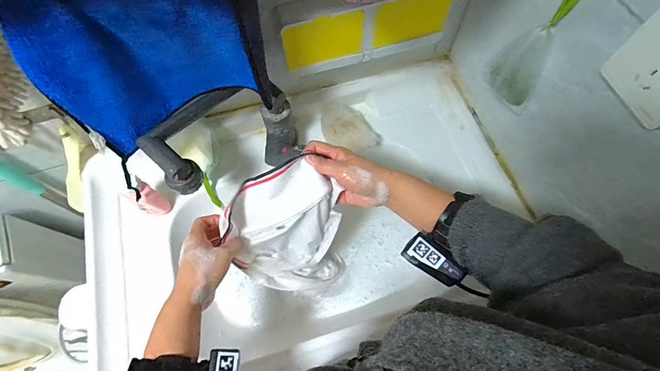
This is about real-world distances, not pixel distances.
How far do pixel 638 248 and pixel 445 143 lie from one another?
333 millimetres

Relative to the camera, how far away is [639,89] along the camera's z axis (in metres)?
0.350

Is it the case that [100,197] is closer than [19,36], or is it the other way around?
[19,36]

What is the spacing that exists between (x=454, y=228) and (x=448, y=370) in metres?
0.181

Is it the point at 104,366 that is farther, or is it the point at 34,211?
the point at 34,211

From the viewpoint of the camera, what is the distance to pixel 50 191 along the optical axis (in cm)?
63.7

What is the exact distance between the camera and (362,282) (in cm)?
62.4

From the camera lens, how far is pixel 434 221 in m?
0.408

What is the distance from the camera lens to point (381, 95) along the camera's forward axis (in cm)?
69.8

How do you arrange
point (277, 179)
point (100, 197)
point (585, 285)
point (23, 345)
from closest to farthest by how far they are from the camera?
point (585, 285) → point (277, 179) → point (100, 197) → point (23, 345)

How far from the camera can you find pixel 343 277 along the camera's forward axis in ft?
2.071

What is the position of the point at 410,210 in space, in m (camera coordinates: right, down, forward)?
(0.100, 0.031, 0.425)

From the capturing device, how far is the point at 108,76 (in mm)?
360

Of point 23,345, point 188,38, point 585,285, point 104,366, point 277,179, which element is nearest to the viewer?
point 585,285

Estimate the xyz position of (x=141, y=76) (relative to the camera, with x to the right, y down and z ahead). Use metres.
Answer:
(-0.209, -0.121, 0.381)

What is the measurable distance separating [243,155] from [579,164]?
53.0cm

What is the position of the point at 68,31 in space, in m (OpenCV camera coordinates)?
(-0.236, -0.139, 0.308)

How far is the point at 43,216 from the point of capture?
749 millimetres

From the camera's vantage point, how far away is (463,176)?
63.0 cm

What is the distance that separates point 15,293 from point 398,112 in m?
0.804

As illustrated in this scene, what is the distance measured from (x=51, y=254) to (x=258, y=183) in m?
0.643

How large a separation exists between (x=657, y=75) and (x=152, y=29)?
1.630 ft

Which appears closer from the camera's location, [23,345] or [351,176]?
[351,176]
